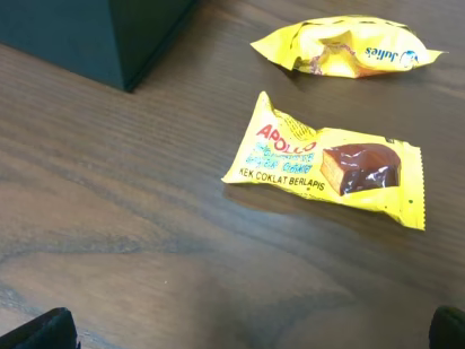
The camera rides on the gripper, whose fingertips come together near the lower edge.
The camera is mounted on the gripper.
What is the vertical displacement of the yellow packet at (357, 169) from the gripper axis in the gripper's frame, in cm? up 0.5 cm
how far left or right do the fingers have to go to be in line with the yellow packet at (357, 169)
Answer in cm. right 5.8 cm
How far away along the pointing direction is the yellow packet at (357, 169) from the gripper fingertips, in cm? ~11.3 cm
